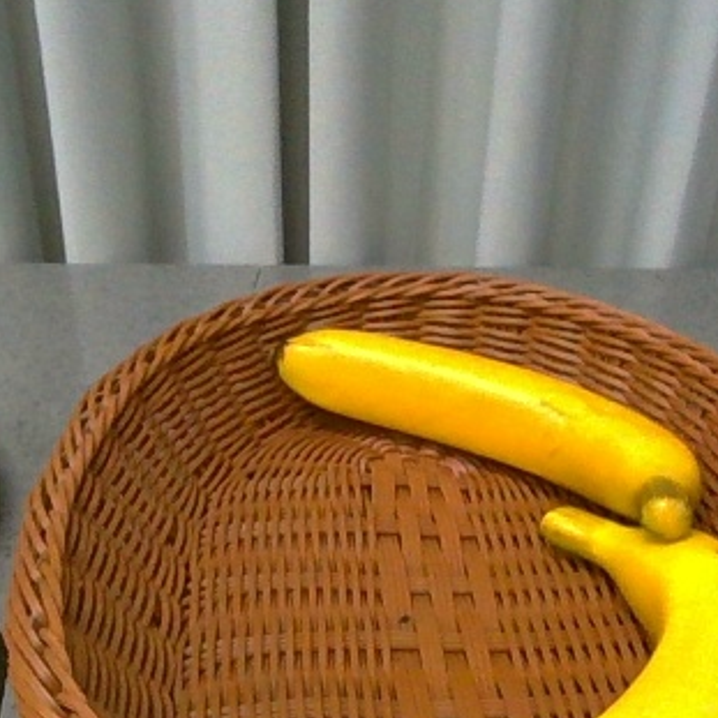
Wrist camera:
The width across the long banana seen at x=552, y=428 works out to 3.8 centimetres.
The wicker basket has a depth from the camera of 31.3 centimetres.
